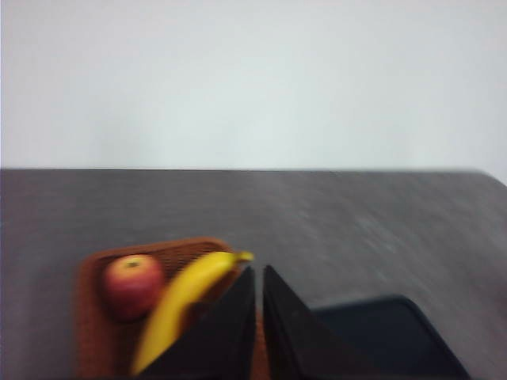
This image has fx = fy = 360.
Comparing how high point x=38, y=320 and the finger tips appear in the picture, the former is lower.
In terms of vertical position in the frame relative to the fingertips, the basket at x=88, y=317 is further down.
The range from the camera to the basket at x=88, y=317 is 15.6 inches.
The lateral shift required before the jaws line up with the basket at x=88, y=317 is 7.4 inches left.
